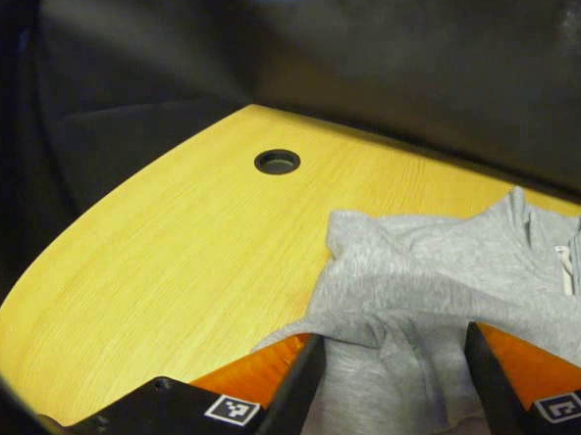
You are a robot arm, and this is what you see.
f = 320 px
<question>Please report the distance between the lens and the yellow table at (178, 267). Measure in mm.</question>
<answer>The depth is 238 millimetres.</answer>
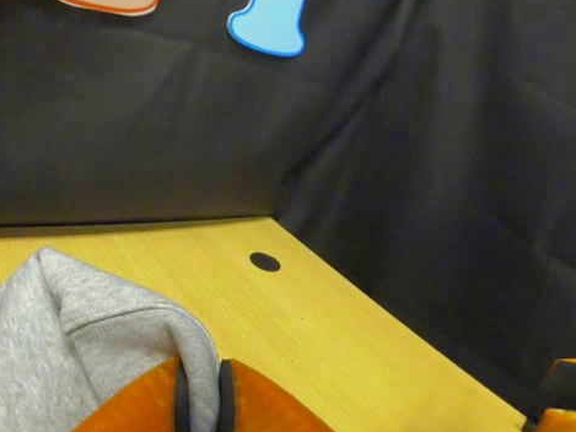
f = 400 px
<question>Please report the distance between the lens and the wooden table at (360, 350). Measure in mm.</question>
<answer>The depth is 495 millimetres.</answer>
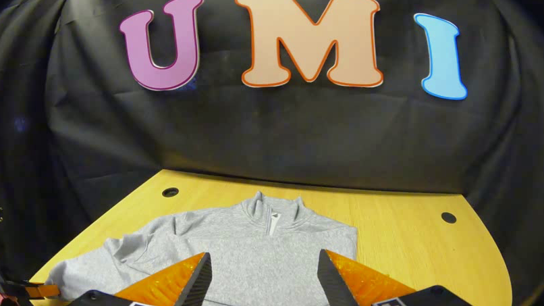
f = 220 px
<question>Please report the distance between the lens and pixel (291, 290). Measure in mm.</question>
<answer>The depth is 296 millimetres.</answer>
